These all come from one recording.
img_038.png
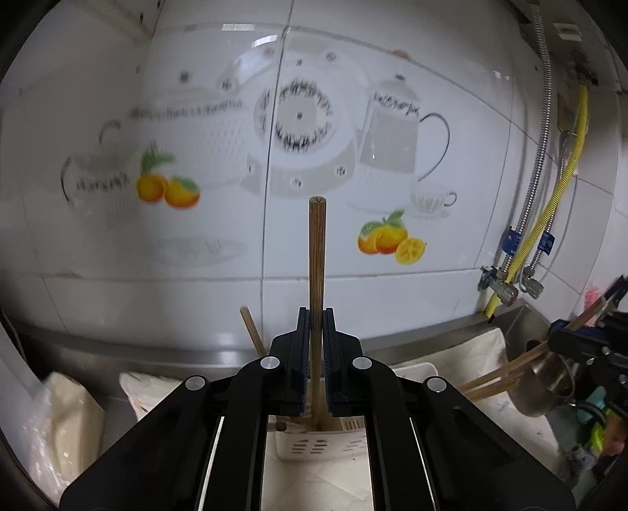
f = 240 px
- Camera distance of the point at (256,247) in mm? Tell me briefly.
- The scene depth at the point at (256,247) is 231 mm.
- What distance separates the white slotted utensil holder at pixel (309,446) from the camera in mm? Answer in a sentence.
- From the viewpoint of this photo, the white slotted utensil holder at pixel (309,446) is 198 mm away.
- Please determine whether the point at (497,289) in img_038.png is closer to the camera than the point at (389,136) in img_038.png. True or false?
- False.
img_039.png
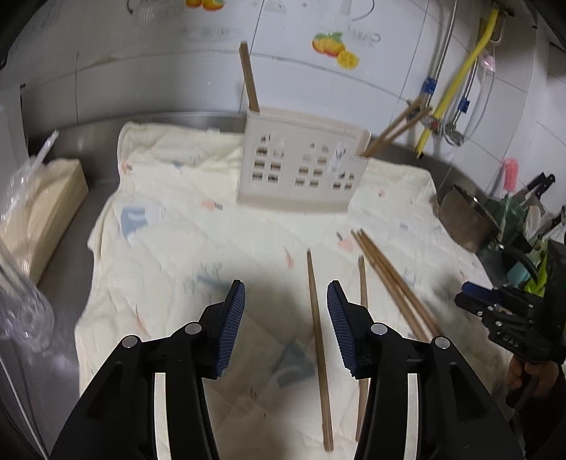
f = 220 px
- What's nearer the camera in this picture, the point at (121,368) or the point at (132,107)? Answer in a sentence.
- Of the point at (121,368) and the point at (132,107), nearest the camera position is the point at (121,368).
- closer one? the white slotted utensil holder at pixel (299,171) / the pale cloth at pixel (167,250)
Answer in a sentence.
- Comparing the white slotted utensil holder at pixel (299,171) and the pale cloth at pixel (167,250), the smaller distance from the camera belongs to the pale cloth.
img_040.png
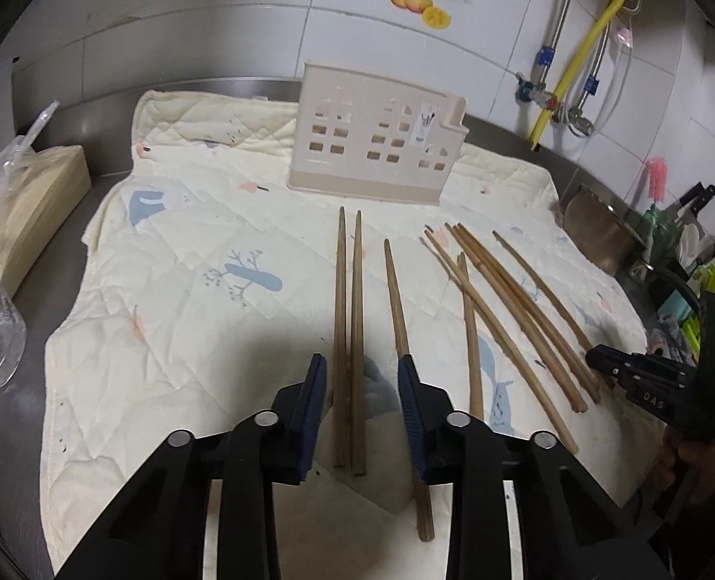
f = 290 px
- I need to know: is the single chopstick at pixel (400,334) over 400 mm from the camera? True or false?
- False.
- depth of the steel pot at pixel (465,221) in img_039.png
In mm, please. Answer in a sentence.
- The steel pot at pixel (465,221) in img_039.png appears at a camera distance of 366 mm.
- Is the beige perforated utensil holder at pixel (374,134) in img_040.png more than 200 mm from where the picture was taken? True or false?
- True.
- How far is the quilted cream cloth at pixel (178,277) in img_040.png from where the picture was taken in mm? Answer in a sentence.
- The camera's distance to the quilted cream cloth at pixel (178,277) in img_040.png comes out to 187 mm.
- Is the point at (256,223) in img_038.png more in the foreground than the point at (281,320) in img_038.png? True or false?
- True.
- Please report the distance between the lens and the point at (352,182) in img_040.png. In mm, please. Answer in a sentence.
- The camera's distance to the point at (352,182) in img_040.png comes out to 308 mm.
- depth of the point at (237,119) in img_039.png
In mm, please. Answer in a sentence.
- The camera is separated from the point at (237,119) in img_039.png by 328 mm.
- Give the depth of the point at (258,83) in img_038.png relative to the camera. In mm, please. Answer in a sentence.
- The point at (258,83) in img_038.png sits 161 mm from the camera.
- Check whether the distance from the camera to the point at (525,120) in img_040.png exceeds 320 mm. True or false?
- True.
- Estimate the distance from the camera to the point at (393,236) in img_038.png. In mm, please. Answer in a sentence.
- The point at (393,236) in img_038.png lies at roughly 266 mm from the camera.
